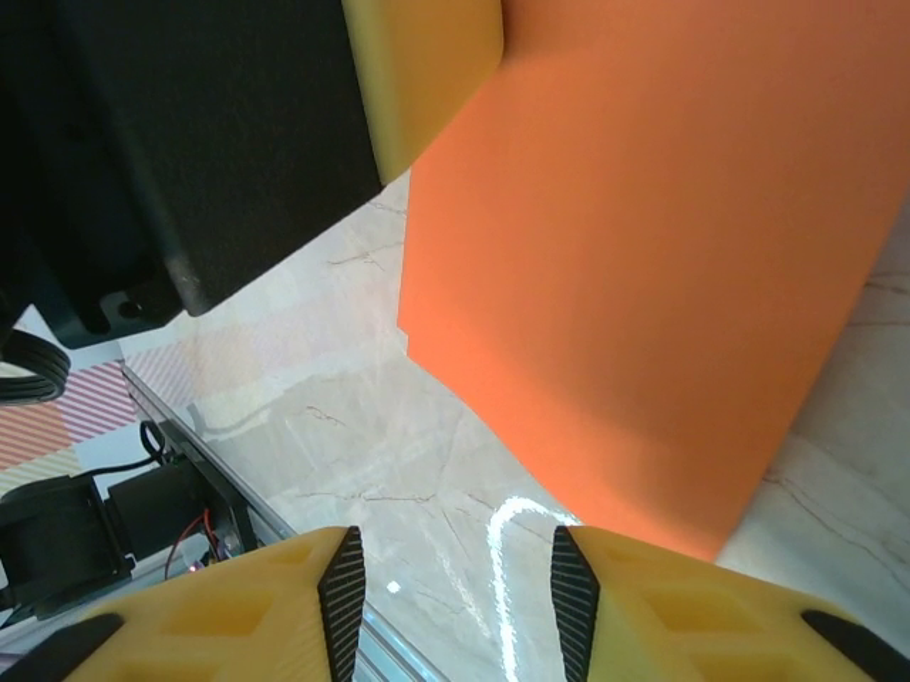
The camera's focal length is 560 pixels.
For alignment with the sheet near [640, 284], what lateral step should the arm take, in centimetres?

right: 3.1

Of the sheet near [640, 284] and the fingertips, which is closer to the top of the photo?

The sheet near [640, 284].

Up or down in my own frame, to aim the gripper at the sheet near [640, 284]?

up

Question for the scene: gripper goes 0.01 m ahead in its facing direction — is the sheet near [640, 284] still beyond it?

Yes.

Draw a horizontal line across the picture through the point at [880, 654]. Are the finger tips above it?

Yes.

